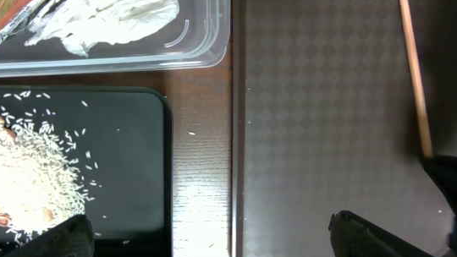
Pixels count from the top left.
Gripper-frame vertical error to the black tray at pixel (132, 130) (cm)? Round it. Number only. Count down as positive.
4
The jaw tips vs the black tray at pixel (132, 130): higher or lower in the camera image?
lower
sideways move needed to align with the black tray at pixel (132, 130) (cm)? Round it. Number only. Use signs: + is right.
-7
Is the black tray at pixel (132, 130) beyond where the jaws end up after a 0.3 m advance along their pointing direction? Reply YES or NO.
NO
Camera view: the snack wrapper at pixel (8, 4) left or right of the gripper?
left
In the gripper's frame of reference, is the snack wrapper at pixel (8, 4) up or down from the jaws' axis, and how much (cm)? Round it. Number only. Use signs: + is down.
-7
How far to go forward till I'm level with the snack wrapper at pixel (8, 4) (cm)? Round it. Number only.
15
